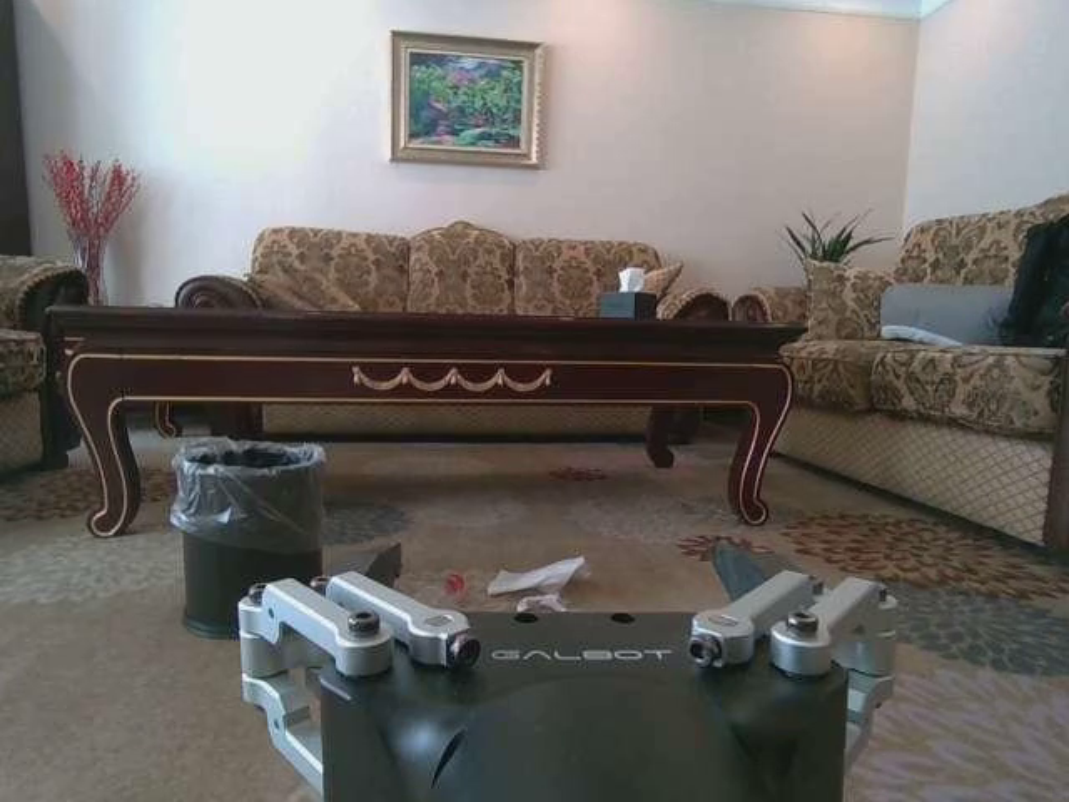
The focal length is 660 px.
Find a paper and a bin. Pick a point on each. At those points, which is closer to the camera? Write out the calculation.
Paper: at (535, 578), depth: about 116.9 cm
Bin: at (253, 527), depth: about 97.5 cm
Compare the depths: 97.5 < 116.9
Closer: bin
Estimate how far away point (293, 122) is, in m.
3.34
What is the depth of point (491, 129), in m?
3.46
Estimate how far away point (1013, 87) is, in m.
3.11
